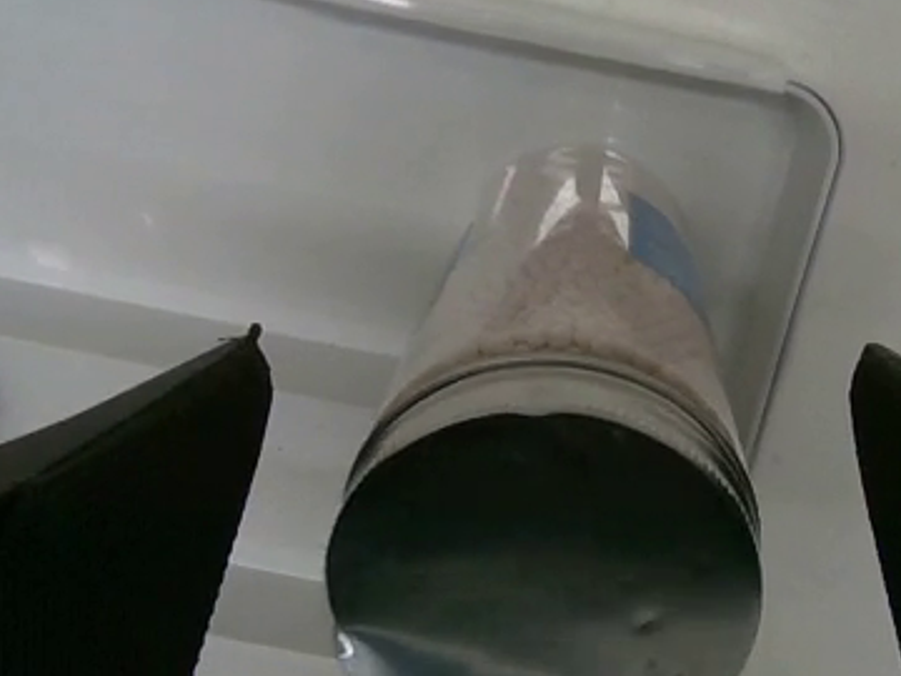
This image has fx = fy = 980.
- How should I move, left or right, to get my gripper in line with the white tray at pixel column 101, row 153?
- Left
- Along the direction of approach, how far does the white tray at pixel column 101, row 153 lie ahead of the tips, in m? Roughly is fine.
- 0.10 meters
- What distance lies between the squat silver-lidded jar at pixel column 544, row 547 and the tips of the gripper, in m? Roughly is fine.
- 0.03 meters
